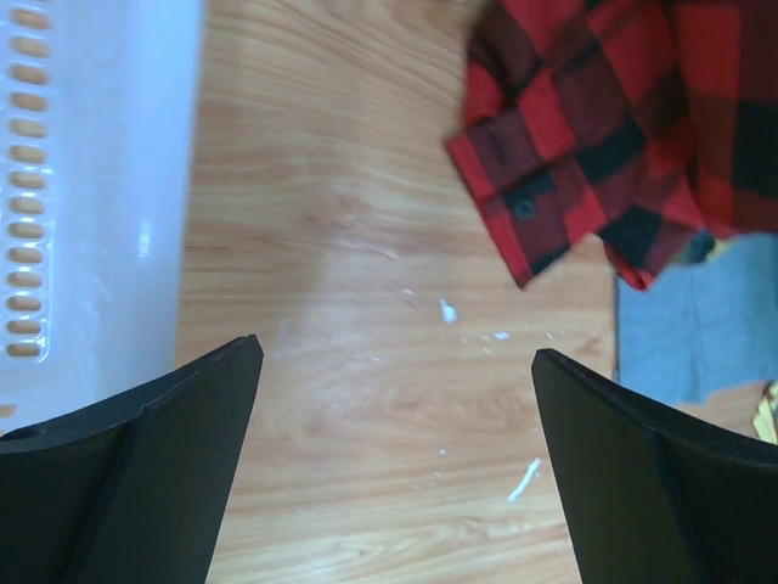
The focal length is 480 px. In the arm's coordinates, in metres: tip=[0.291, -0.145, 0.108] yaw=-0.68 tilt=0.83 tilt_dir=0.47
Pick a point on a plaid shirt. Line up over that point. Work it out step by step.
Plaid shirt: at (623, 116)
Spot straight below the gripper: (317, 307)
Gap right in the image: about 0.159 m
Gap up in the image: about 0.103 m
Image right, in the arm's axes = (cos(yaw), sin(yaw)) = (cos(-0.68), sin(-0.68)) = (0.778, -0.629)
Image up, in the arm's axes = (-sin(yaw), cos(yaw)) = (0.629, 0.778)
Move = gap right * image right + gap up * image up = 0.159 * (0.778, -0.629) + 0.103 * (0.629, 0.778) = (0.188, -0.020) m
New position = tip + move = (0.291, -0.145) + (0.188, -0.020) = (0.479, -0.165) m
Distance to move = sqrt(0.188^2 + (-0.020)^2) = 0.189 m
Lined up already (within 0.02 m)? 0.189 >= 0.02, so no
